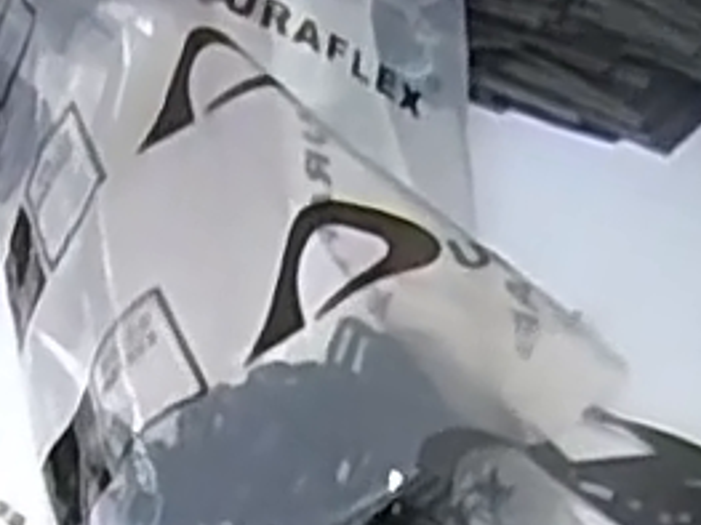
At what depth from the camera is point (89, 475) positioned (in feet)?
1.63

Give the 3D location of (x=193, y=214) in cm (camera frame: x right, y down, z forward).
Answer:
(-6.3, -1.9, 62.5)

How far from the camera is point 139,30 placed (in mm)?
584

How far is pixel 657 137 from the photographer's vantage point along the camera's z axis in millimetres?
767

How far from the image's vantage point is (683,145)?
0.77 m

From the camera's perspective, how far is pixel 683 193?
29.18 inches

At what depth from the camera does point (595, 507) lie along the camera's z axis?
59.3 centimetres

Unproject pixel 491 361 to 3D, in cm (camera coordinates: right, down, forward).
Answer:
(5.6, 4.0, 63.2)

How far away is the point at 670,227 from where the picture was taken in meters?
0.72

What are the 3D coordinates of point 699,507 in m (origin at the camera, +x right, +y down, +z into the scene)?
(0.129, 0.092, 0.592)

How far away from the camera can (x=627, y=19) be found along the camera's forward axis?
720mm

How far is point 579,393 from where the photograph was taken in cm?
62.6
